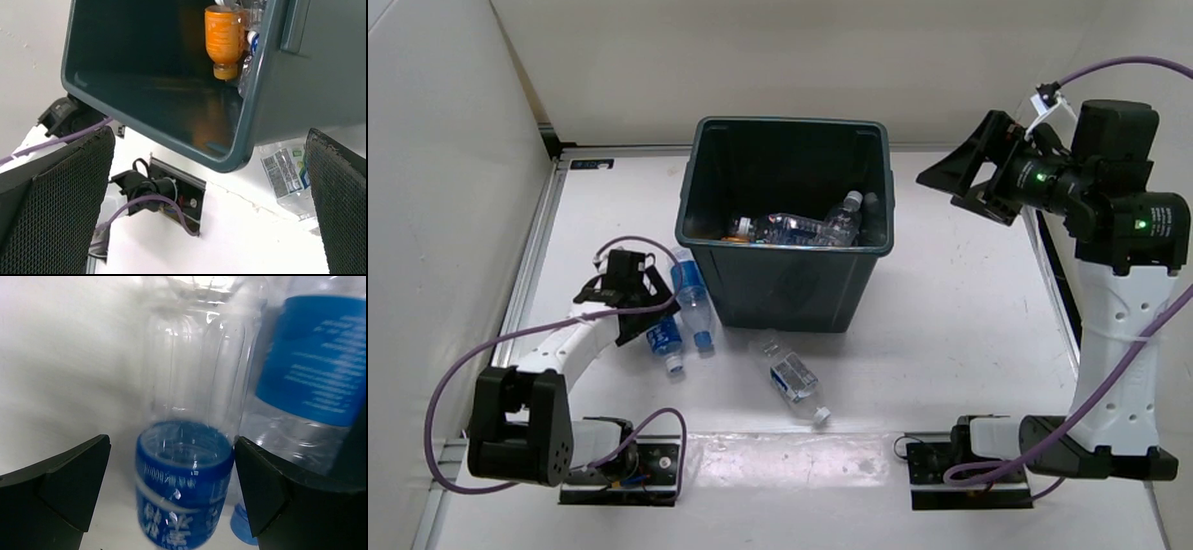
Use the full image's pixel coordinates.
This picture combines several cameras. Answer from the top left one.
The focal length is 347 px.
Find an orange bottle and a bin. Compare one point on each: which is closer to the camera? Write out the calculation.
Orange bottle: at (224, 42), depth ≈ 53.5 cm
Bin: at (330, 37), depth ≈ 30.4 cm
Depths: 30.4 < 53.5
Answer: bin
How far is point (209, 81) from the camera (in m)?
0.60
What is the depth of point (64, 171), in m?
0.10
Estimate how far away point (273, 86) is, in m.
0.25
